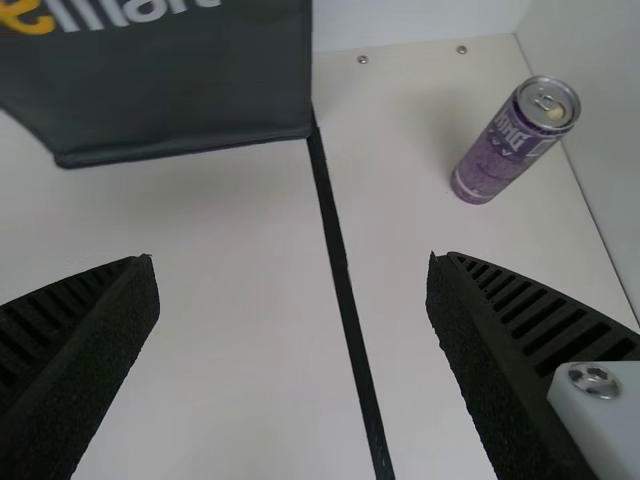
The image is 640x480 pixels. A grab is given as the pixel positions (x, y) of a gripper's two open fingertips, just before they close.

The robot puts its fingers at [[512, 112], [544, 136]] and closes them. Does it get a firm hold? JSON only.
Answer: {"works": false, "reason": "too_narrow"}

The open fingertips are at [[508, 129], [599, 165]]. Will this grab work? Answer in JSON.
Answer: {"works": false, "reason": "finger_hits_object"}

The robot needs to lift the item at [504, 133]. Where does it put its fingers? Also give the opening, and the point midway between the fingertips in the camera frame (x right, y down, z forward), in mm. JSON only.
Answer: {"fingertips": [[493, 98], [564, 152]], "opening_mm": 79, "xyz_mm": [189, -104, 353]}

